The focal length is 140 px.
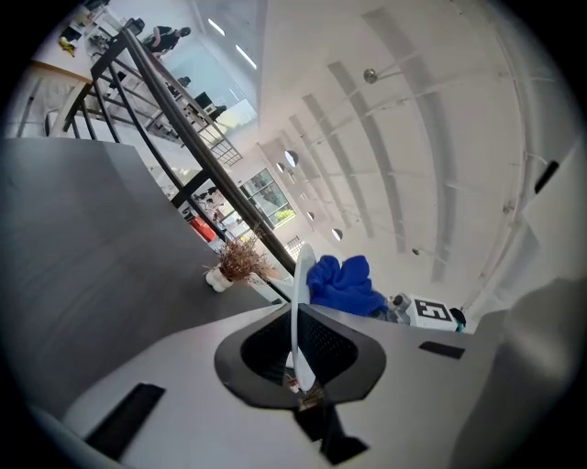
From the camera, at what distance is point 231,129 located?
3620mm

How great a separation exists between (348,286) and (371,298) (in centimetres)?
3.3

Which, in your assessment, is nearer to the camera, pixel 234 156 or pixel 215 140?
pixel 215 140

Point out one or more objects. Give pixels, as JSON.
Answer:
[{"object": "plate", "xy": [303, 274]}]

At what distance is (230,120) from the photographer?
3.468 meters

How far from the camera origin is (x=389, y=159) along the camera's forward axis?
2.470 m

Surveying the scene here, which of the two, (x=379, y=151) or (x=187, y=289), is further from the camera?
(x=379, y=151)

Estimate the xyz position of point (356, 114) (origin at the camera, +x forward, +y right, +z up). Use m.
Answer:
(2.293, 1.370, 2.697)

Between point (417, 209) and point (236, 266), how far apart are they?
12.178 ft

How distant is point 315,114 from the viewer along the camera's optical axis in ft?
10.542

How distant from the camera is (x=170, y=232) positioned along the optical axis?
0.425 m

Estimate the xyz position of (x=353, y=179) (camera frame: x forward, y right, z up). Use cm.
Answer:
(394.2, 185.9, 176.9)

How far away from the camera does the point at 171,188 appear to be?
318.7 cm

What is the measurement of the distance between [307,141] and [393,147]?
124.90 inches

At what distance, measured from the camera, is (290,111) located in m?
3.682

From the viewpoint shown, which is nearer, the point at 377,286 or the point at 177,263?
the point at 177,263

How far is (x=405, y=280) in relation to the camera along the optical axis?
3.377 m

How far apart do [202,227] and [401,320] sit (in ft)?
18.619
